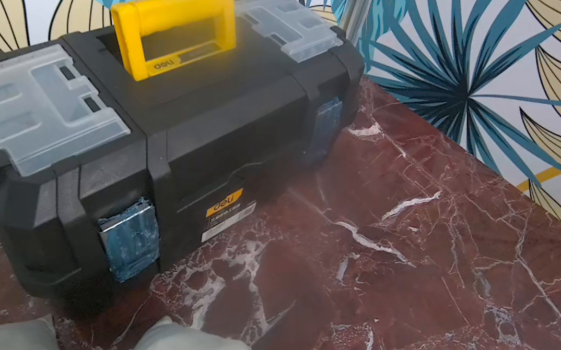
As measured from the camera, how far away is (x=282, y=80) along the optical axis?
1.188 feet

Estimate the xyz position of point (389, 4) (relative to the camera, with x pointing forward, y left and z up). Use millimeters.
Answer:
(732, -207, 308)

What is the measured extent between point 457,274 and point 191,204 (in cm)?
36.7

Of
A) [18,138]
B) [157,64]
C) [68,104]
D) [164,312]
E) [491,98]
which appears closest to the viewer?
[18,138]

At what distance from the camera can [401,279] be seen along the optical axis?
1.503 feet

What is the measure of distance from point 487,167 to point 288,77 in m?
0.452

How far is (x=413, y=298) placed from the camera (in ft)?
1.456

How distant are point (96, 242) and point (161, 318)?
0.138 meters

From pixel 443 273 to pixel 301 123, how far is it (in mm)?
272

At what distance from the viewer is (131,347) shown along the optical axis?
0.331m

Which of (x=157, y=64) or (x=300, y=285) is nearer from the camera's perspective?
(x=157, y=64)

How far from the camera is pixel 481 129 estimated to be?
0.696 meters

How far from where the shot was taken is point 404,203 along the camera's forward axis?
548 mm

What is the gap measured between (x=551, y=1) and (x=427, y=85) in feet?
0.703

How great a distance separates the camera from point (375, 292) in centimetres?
43.7

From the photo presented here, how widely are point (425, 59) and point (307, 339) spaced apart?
1.852 feet

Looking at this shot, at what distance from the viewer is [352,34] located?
797 millimetres

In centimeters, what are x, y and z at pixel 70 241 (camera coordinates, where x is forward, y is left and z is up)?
(23.7, 15.3, -4.6)

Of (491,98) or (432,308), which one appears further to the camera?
(491,98)

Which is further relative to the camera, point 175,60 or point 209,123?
point 175,60

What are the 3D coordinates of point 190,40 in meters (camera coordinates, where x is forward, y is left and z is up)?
(0.371, 0.096, 0.131)

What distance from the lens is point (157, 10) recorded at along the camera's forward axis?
307 mm

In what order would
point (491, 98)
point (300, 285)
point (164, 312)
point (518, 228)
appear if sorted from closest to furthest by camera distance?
1. point (164, 312)
2. point (300, 285)
3. point (518, 228)
4. point (491, 98)
